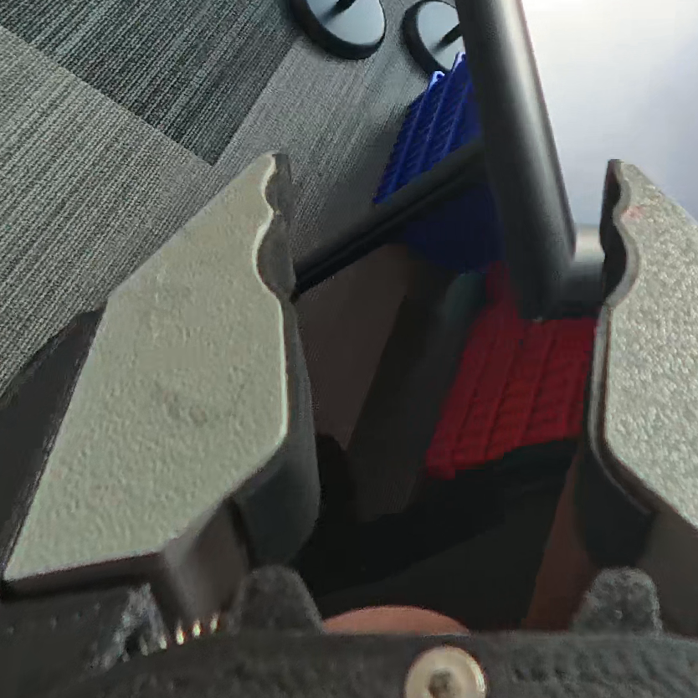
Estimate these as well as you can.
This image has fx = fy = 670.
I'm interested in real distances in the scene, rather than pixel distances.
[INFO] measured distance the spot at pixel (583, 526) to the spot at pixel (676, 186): 15.8cm
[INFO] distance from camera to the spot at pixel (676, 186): 19.8cm
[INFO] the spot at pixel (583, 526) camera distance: 8.0cm
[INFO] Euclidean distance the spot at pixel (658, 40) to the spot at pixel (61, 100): 113.0cm
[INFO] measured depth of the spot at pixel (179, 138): 122.5cm
